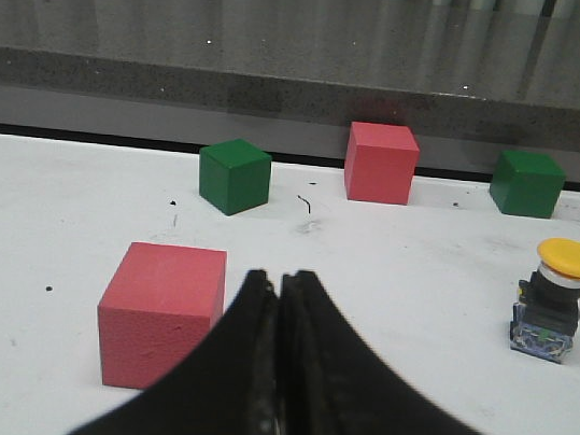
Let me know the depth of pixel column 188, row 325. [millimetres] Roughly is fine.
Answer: 280 millimetres
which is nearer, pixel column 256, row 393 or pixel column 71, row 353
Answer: Pixel column 256, row 393
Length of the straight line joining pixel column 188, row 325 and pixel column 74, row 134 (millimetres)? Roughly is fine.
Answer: 381 millimetres
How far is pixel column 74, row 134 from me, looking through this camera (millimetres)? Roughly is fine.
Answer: 579 millimetres
